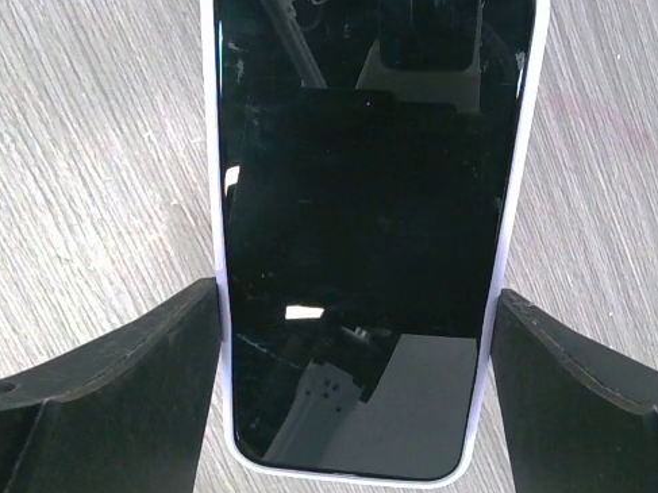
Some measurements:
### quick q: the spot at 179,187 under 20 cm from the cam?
no

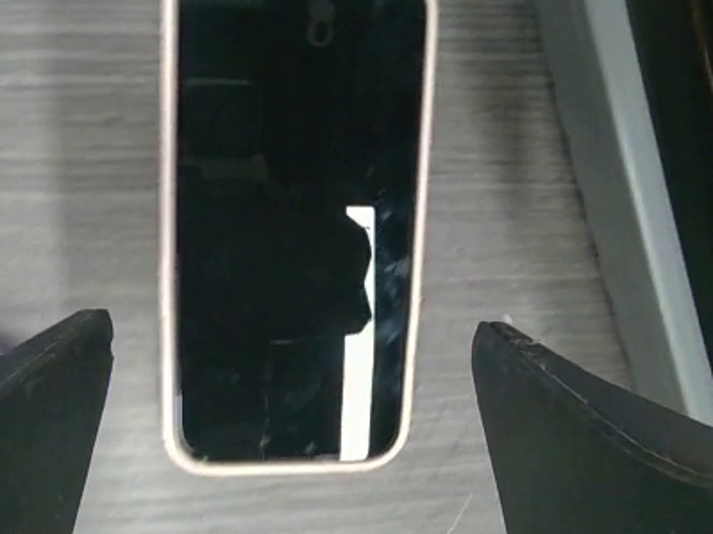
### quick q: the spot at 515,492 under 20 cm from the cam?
yes

